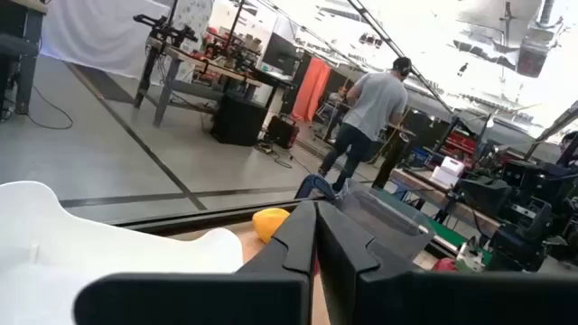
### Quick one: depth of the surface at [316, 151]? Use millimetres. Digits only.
5290

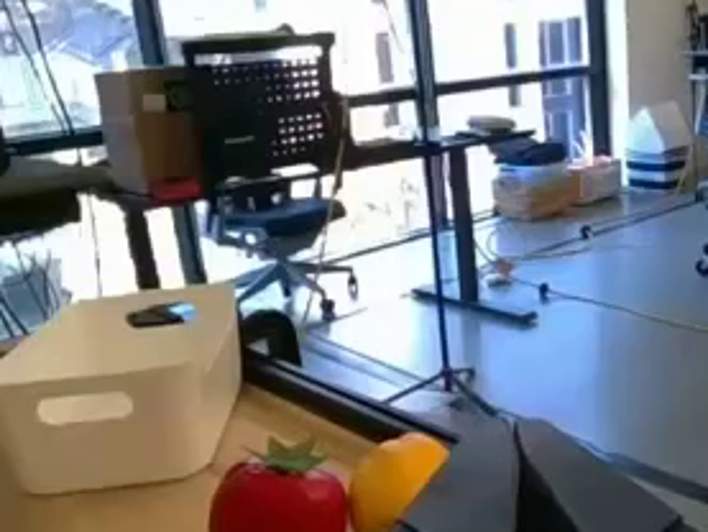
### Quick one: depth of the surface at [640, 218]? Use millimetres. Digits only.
4923

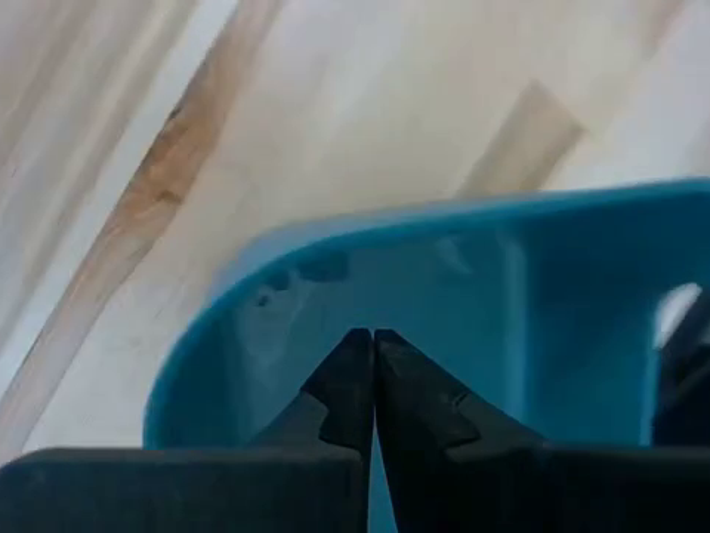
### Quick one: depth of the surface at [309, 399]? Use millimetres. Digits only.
70

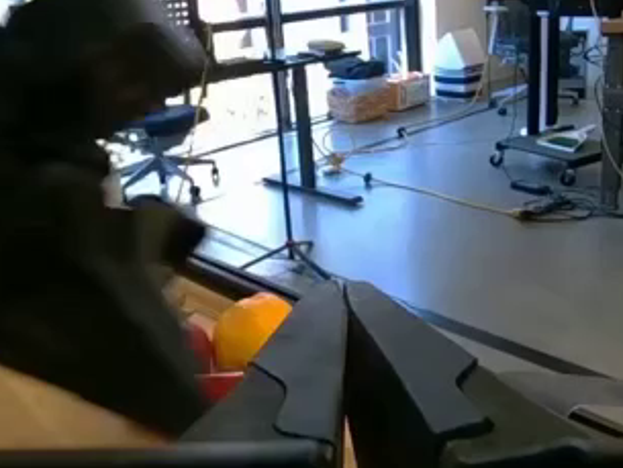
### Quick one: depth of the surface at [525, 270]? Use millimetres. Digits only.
2646

